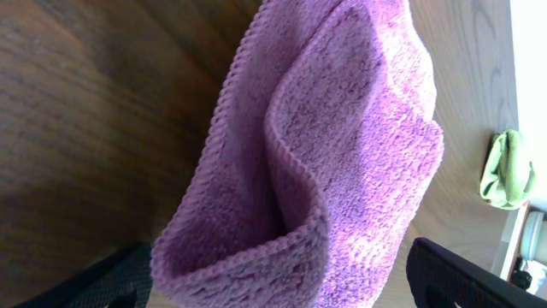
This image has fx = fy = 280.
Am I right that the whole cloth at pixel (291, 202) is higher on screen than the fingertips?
yes
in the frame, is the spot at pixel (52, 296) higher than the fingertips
no
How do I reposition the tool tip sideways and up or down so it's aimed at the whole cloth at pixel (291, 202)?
0.6 centimetres right, then 2.5 centimetres up
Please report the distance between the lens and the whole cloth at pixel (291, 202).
approximately 8.0 centimetres
